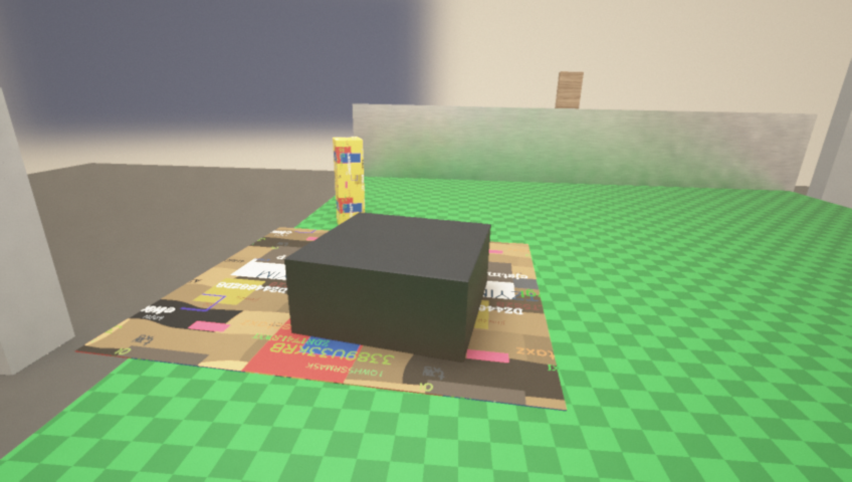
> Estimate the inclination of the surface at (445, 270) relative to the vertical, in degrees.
90
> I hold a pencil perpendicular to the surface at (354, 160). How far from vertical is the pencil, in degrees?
90
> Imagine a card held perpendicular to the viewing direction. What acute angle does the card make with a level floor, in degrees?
71
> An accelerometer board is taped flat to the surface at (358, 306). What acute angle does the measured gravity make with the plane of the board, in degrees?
0
